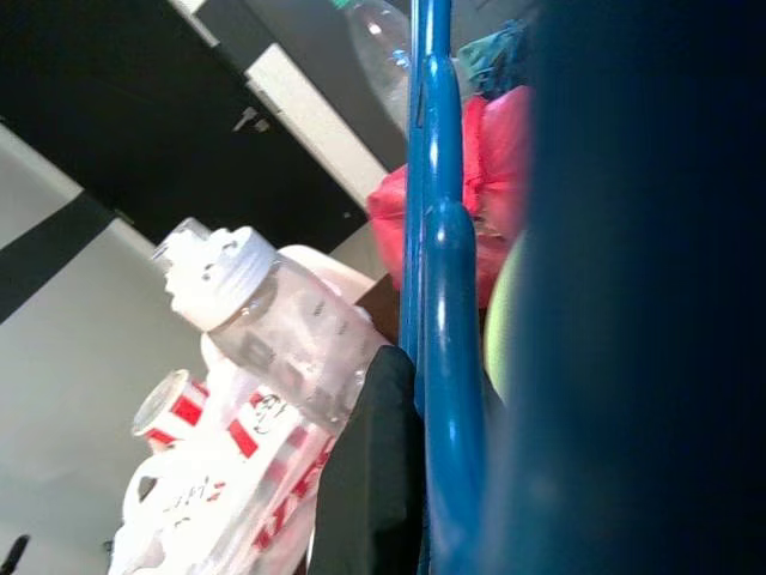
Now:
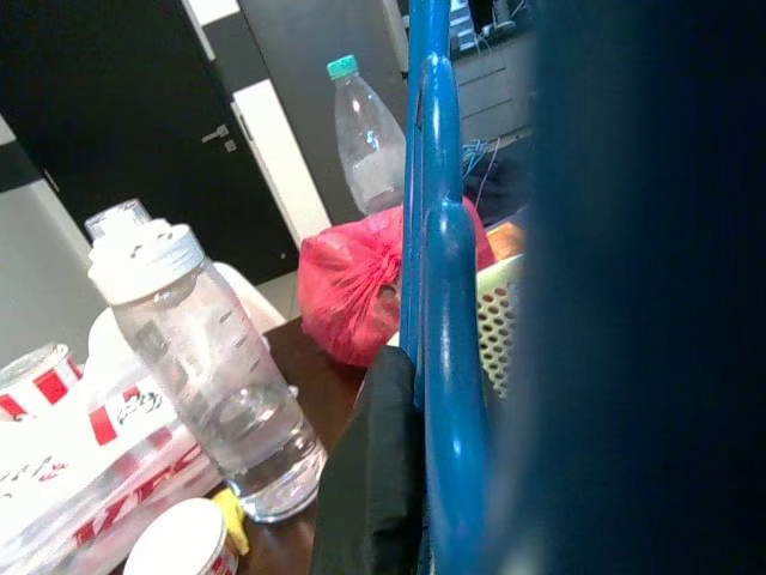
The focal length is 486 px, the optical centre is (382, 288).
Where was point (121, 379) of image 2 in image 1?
[242, 387]
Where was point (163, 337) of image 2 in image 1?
[265, 343]
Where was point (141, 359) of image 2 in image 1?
[253, 374]
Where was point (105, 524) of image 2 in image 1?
[277, 526]
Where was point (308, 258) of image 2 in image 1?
[378, 214]
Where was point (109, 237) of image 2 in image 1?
[178, 265]
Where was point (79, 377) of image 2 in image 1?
[207, 395]
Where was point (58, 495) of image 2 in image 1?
[227, 513]
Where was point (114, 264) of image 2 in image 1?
[192, 291]
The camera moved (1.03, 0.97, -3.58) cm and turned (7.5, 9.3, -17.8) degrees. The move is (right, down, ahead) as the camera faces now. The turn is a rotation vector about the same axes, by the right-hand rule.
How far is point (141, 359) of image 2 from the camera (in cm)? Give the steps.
In image 1: (253, 374)
Lens distortion: small
With the camera's turn undone = (253, 374) rotated by (-7.5, -9.3, 17.8) degrees = (127, 387)
Disparity in y = 387 - 359 = 28 px
Pixels from centre = 387 - 288 = 99 px
Depth = (focal length * move down - pixels from centre * move ahead) / disparity = (486 * 0.97 - 99 * (-3.58)) / 28 = (471.42 - (-354.42)) / 28 = 825.84 / 28 = 29.5 cm
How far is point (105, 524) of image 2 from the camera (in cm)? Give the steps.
In image 1: (277, 526)
Lens distortion: small
With the camera's turn undone = (277, 526) rotated by (-7.5, -9.3, 17.8) degrees = (90, 565)
Disparity in y = 565 - 524 = 41 px
Pixels from centre = 565 - 288 = 277 px
Depth = (focal length * move down - pixels from centre * move ahead) / disparity = (486 * 0.97 - 277 * (-3.58)) / 41 = (471.42 - (-991.66)) / 41 = 1463.08 / 41 = 35.7 cm
